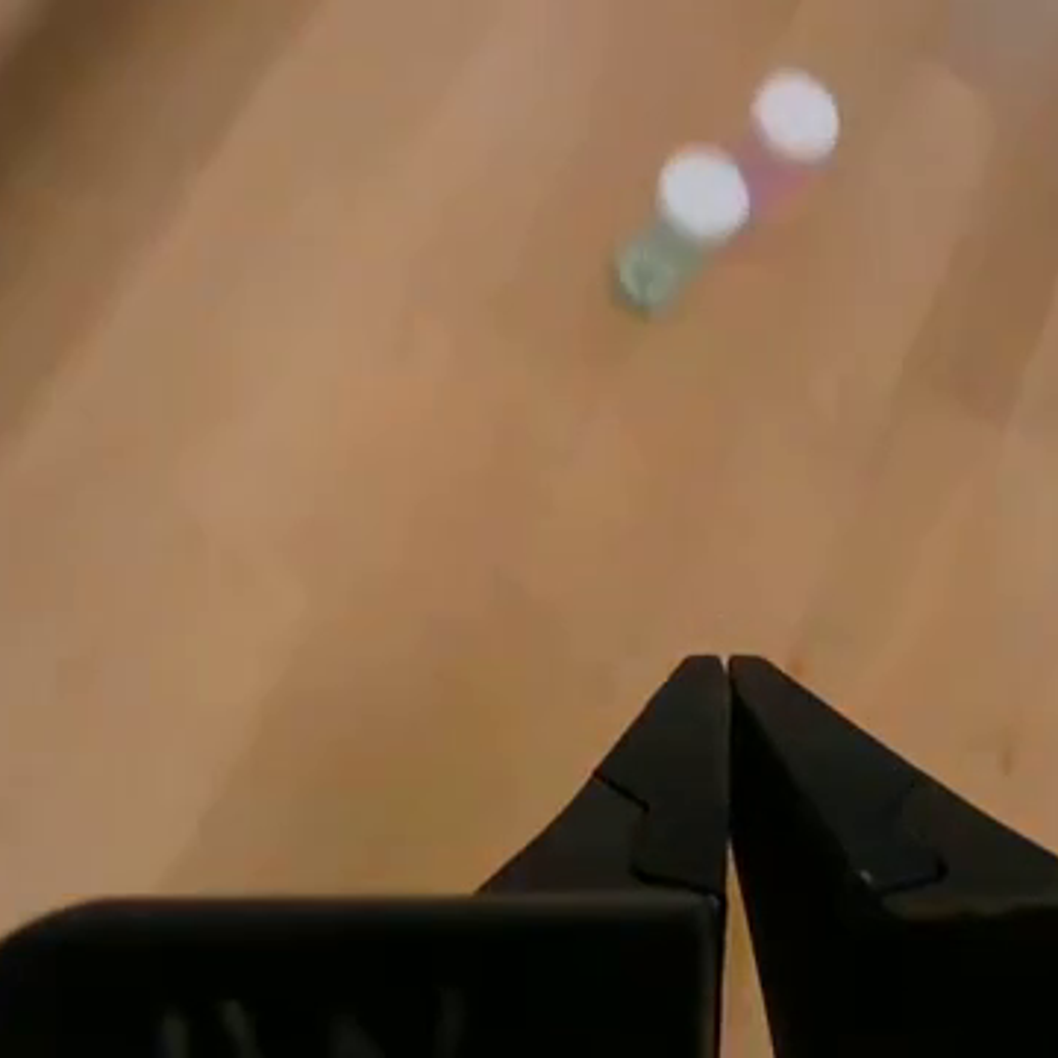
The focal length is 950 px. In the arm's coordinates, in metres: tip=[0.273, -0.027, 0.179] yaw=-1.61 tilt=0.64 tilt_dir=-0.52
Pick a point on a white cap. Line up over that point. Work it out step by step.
White cap: at (792, 113)
Spot straight below the gripper: (460, 728)
Offset right in the image ≈ 0.081 m
Offset up in the image ≈ 0.180 m
Image right, in the arm's axes = (cos(yaw), sin(yaw)) = (cos(-1.61), sin(-1.61)) = (-0.039, -0.999)
Image up, in the arm's axes = (-sin(yaw), cos(yaw)) = (0.999, -0.039)
Move = offset right × image right + offset up × image up = 0.081 × (-0.039, -0.999) + 0.180 × (0.999, -0.039) = (0.177, -0.088) m
Goal = tip + move = (0.273, -0.027) + (0.177, -0.088) = (0.450, -0.115) m
Distance to move = √(0.177² + (-0.088)²) = 0.198 m
Lined up before moving (within 0.02 m)? 0.198 ≥ 0.02, so no
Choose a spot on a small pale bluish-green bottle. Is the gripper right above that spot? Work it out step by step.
Small pale bluish-green bottle: at (700, 218)
Spot straight below the gripper: (460, 728)
Offset right in the image ≈ 0.052 m
Offset up in the image ≈ 0.140 m
Image right, in the arm's axes = (cos(yaw), sin(yaw)) = (cos(-1.61), sin(-1.61)) = (-0.039, -0.999)
Image up, in the arm's axes = (-sin(yaw), cos(yaw)) = (0.999, -0.039)
Move = offset right × image right + offset up × image up = 0.052 × (-0.039, -0.999) + 0.140 × (0.999, -0.039) = (0.138, -0.057) m
Goal = tip + move = (0.273, -0.027) + (0.138, -0.057) = (0.411, -0.084) m
Distance to move = √(0.138² + (-0.057)²) = 0.149 m
Lined up (within 0.02 m)? 0.149 ≥ 0.02, so no
